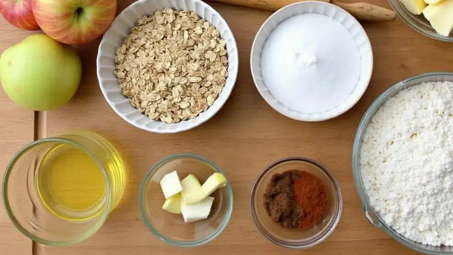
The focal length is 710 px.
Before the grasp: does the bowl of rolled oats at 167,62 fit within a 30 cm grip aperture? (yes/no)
yes

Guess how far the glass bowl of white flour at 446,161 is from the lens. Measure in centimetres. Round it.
64 cm

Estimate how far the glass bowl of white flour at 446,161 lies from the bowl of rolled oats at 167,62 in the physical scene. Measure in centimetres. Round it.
28 cm

